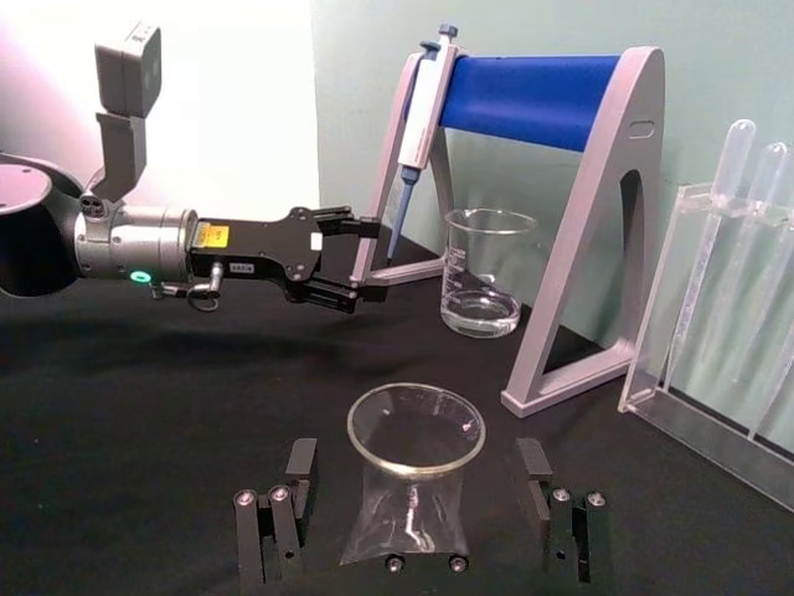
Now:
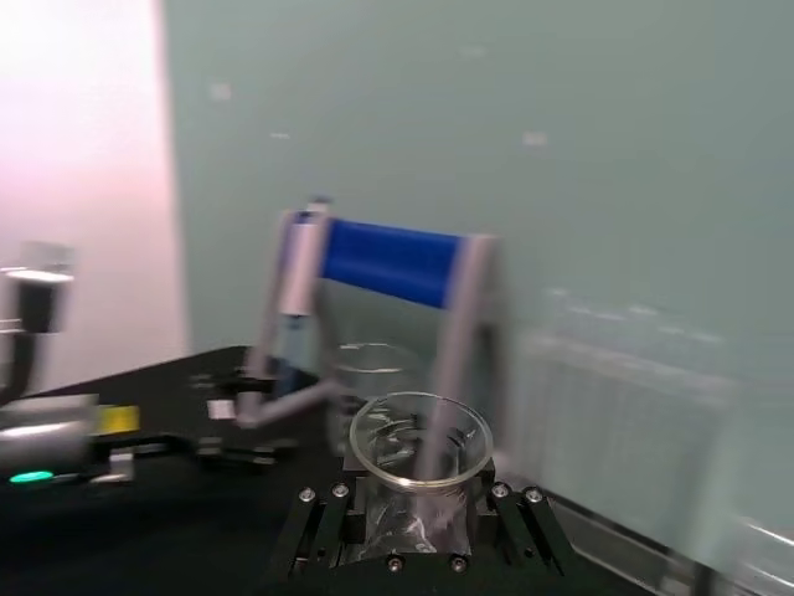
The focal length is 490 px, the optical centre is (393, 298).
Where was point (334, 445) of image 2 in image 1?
[442, 315]
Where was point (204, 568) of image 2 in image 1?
[292, 396]
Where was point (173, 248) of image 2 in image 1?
[310, 122]
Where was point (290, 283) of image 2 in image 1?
[408, 131]
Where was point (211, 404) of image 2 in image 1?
[307, 237]
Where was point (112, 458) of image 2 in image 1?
[212, 273]
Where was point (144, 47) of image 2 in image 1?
out of view
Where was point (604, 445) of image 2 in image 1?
[775, 344]
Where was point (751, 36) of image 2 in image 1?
out of view
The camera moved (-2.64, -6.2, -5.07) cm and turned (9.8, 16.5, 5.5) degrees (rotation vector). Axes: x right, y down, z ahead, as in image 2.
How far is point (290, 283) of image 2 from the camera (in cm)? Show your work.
Same point in image 1: (408, 131)
Lens distortion: small
With the camera's turn undone = (408, 131) rotated by (-9.8, -16.5, -5.5) degrees = (254, 222)
Shift in y = 222 − 283 = -61 px
Pixels from centre = 222 − 298 = -76 px
Depth = (focal length × move down − pixels from centre × move ahead) / shift = (490 × (-6.2) − (-76) × (-5.07)) / (-61) = (-3038 − 385.32) / (-61) = -3423.32 / (-61) = 56.1 cm
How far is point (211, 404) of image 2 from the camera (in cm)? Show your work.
Same point in image 1: (307, 237)
Lens distortion: small
With the camera's turn undone = (307, 237) rotated by (-9.8, -16.5, -5.5) degrees = (148, 336)
Shift in y = 336 − 404 = -68 px
Pixels from centre = 336 − 298 = 38 px
Depth = (focal length × move down − pixels from centre × move ahead) / shift = (490 × (-6.2) − 38 × (-5.07)) / (-68) = (-3038 − (-192.66)) / (-68) = -2845.34 / (-68) = 41.8 cm
